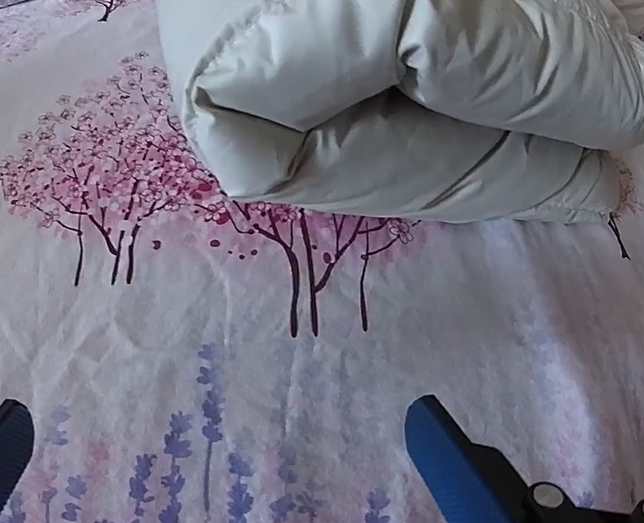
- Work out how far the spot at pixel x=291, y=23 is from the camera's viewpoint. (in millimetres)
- About 101 millimetres
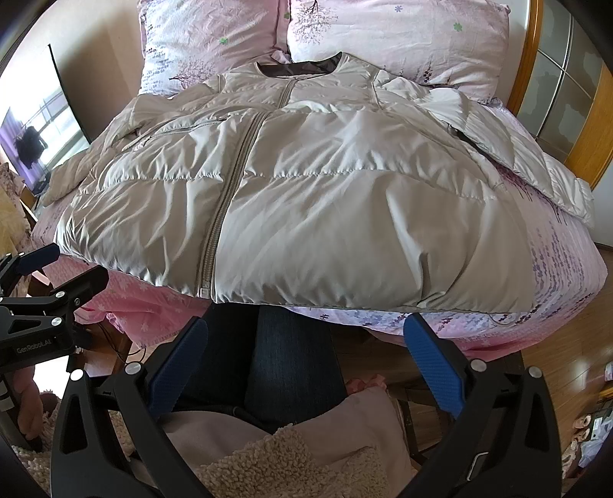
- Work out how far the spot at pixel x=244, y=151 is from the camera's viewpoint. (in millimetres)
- About 186 millimetres
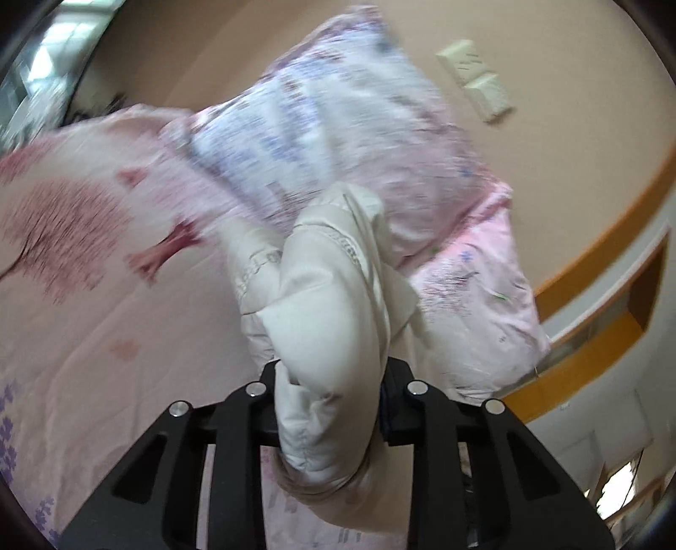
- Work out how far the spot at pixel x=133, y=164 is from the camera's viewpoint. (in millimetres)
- About 208 millimetres
